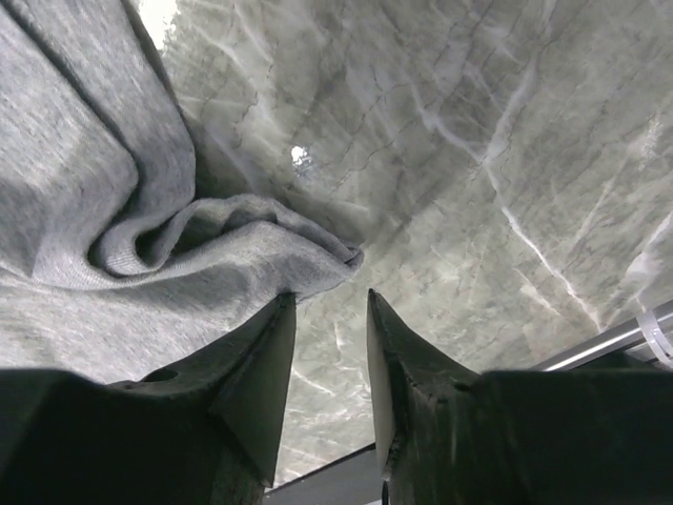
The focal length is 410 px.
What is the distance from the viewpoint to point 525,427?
31 mm

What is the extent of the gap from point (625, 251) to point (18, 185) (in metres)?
0.21

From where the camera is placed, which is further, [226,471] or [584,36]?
[584,36]

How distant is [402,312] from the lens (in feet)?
0.60

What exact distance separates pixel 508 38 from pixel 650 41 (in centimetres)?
3.5

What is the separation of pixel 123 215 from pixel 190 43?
5.2cm

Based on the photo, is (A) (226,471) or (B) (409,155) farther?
(B) (409,155)

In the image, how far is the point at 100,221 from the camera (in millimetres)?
113

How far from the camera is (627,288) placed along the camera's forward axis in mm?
177

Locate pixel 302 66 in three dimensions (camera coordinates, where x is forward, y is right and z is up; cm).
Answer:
(10.0, -1.0, 4.4)

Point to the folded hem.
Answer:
(96, 210)

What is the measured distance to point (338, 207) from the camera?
135 mm

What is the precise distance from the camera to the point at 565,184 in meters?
0.13

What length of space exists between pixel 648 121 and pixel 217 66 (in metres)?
0.12

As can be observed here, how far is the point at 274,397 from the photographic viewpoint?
11.1cm

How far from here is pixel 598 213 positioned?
141 mm

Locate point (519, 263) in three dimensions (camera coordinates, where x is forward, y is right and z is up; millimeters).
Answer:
(161, 68, -5)

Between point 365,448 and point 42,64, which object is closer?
point 42,64
